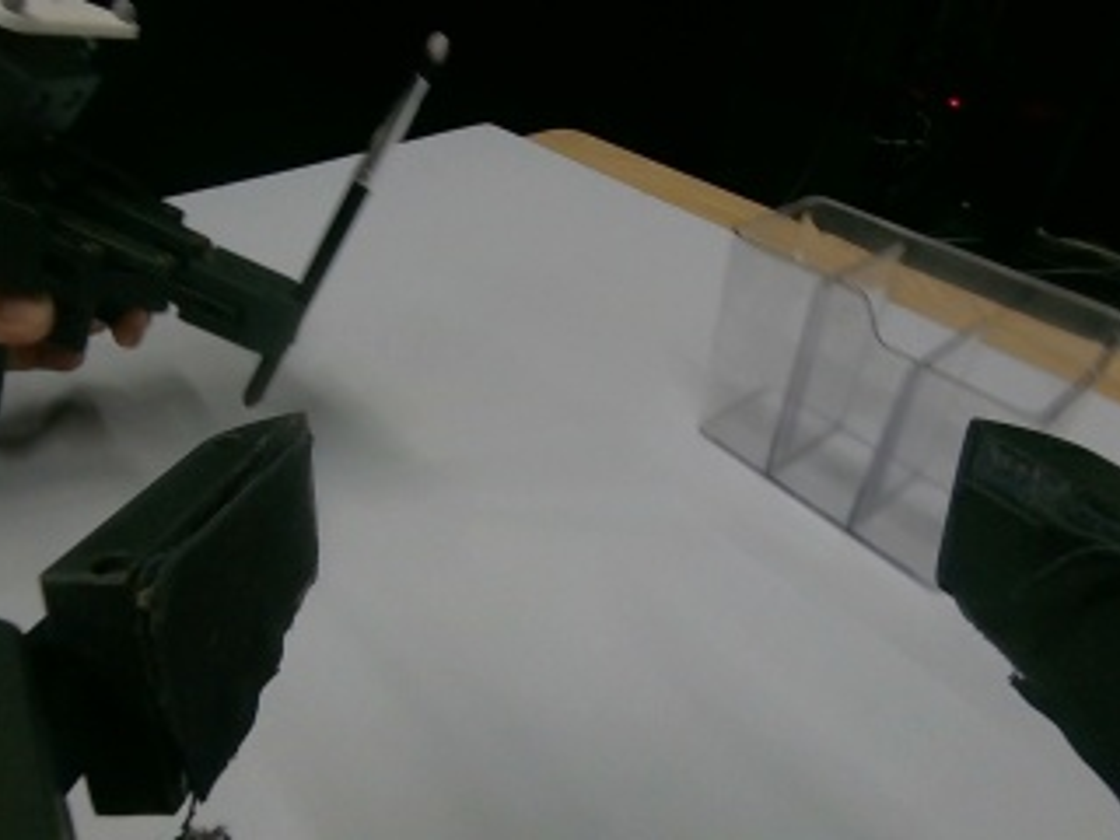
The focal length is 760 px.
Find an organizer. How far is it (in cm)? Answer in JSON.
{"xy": [883, 365], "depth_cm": 26.7}
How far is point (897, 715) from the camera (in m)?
0.248
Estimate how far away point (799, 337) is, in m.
0.291
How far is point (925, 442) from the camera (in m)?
0.267
